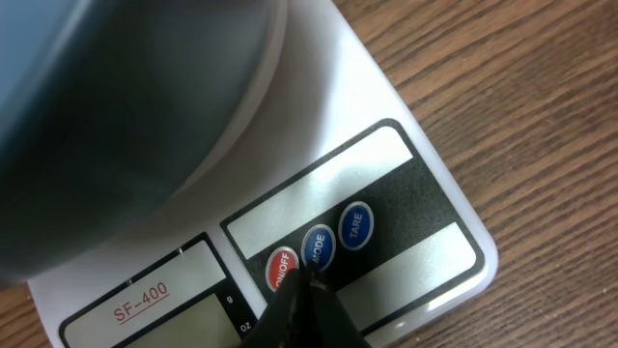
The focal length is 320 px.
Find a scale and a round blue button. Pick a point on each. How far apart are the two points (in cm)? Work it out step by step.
Scale: at (331, 156), depth ≈ 10.4 cm
Round blue button: at (354, 221), depth ≈ 10.2 cm
Difference across the image ≈ 2.3 cm
Depth difference = 10.4 − 10.2 = 0.2 cm
Total distance = √(difference across the image² + depth difference²) = √(2.3² + 0.2²) = 2.3 cm
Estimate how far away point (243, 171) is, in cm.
10.8
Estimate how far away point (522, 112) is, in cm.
11.4
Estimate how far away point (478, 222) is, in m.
0.098
